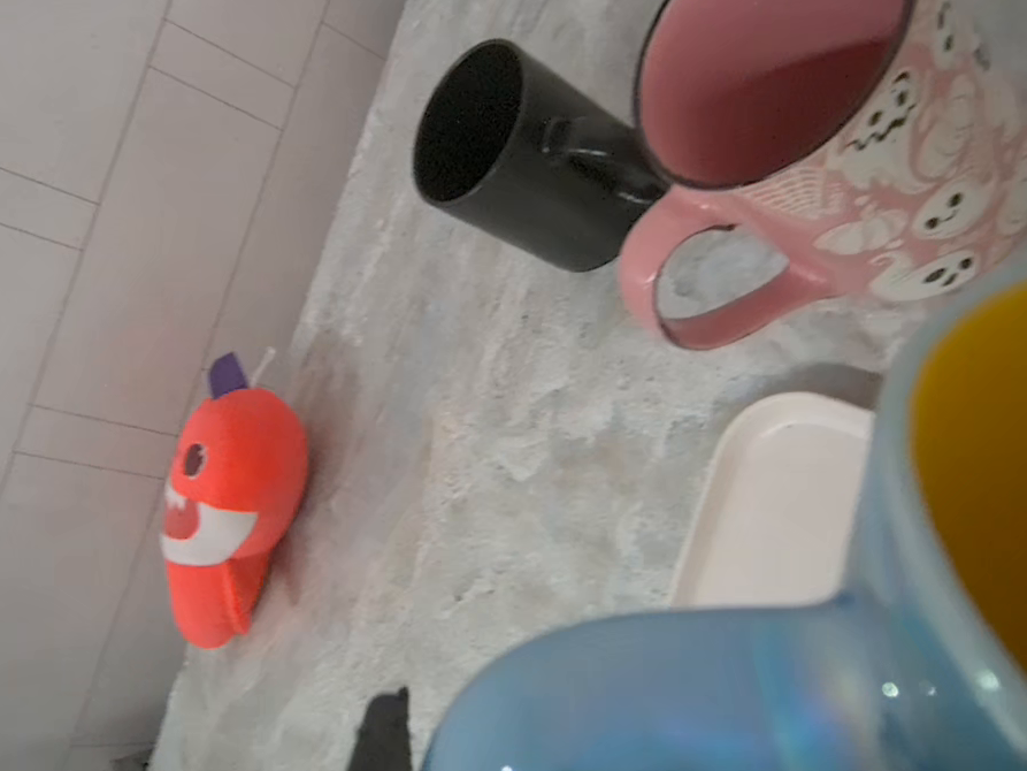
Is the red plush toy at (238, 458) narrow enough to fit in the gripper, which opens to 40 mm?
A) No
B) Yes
A
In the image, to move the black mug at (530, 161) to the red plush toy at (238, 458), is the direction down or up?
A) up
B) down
B
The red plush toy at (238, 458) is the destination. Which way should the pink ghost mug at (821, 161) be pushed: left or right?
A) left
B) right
A
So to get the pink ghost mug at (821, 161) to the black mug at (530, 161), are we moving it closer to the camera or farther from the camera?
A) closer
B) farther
B
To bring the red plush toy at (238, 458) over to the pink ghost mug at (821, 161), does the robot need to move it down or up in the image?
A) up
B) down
A
